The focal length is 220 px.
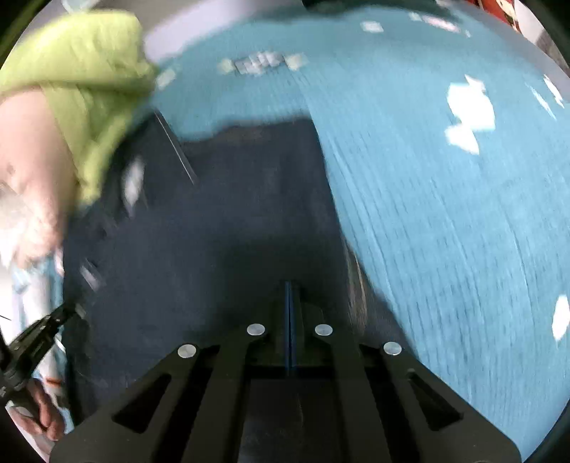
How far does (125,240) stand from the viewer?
196 mm

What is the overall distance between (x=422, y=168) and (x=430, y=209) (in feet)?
0.127

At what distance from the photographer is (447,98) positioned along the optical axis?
0.558ft

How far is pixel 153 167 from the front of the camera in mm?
222

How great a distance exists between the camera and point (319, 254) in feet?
0.493

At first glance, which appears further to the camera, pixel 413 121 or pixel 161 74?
pixel 161 74

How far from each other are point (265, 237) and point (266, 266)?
0.021 meters

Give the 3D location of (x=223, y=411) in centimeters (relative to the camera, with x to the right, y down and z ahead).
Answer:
(-1.6, 4.7, 4.2)

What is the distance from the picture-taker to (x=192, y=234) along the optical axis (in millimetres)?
175

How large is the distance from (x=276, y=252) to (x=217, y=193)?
0.255ft

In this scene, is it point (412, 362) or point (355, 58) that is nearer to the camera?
point (412, 362)

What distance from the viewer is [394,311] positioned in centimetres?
12.5

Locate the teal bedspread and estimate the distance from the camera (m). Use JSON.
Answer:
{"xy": [445, 214], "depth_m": 0.135}

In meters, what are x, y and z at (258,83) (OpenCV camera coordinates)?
(-0.035, -0.209, 0.252)

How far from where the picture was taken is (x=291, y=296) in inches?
4.17

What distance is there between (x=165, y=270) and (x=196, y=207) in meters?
0.064

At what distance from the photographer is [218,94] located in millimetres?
271

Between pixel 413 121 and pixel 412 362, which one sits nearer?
pixel 412 362
